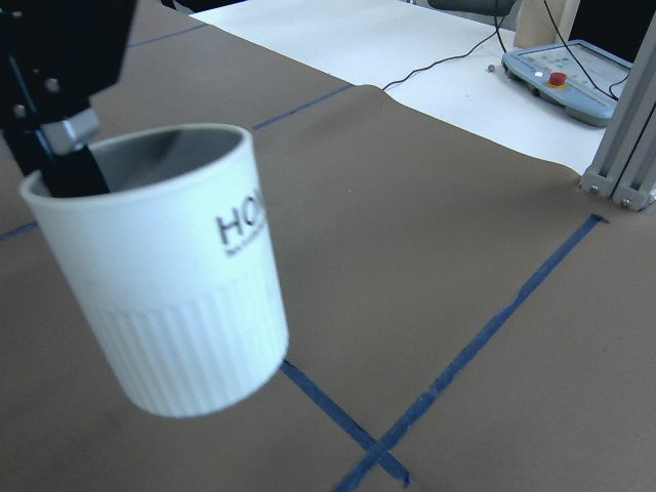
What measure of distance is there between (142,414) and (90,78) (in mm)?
233

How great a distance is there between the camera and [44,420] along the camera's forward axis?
32.4 cm

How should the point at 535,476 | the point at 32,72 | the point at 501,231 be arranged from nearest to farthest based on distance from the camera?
the point at 32,72 < the point at 535,476 < the point at 501,231

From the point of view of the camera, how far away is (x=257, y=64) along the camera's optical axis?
80.2 cm

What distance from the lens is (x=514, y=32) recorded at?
3.847 feet

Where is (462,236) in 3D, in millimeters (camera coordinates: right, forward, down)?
(132, 469, -8)

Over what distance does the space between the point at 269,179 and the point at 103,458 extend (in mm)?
330

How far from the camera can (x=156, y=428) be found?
321 mm

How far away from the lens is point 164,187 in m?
0.17

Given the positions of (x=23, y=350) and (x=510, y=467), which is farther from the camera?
(x=23, y=350)

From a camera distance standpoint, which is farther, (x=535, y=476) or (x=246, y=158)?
(x=535, y=476)

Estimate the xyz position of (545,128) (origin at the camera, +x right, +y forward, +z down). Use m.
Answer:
(0.379, 0.830, -0.203)

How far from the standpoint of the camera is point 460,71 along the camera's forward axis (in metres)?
1.02

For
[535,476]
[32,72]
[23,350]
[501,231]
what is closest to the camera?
[32,72]

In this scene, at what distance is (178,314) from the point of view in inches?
7.78

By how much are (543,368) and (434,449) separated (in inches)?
4.39

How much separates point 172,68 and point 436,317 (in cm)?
63.7

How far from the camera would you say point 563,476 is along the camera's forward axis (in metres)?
0.30

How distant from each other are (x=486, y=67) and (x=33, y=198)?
1032 mm

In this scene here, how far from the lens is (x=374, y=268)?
43.7 centimetres

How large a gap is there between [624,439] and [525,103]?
0.73m

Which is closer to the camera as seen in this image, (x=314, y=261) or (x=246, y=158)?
(x=246, y=158)

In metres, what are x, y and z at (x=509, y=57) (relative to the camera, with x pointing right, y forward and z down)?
(0.375, 0.984, -0.388)
